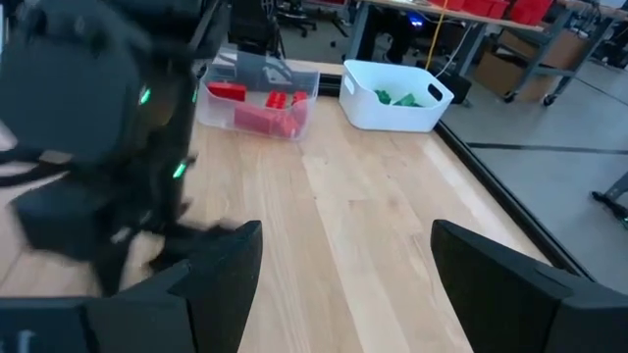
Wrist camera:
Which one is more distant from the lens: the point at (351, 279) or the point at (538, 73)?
The point at (538, 73), I'd say.
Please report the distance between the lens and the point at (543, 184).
About 7.0 ft from the camera.
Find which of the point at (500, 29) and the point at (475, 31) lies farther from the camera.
The more distant is the point at (500, 29).
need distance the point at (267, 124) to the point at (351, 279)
That's roughly 0.9 ft.
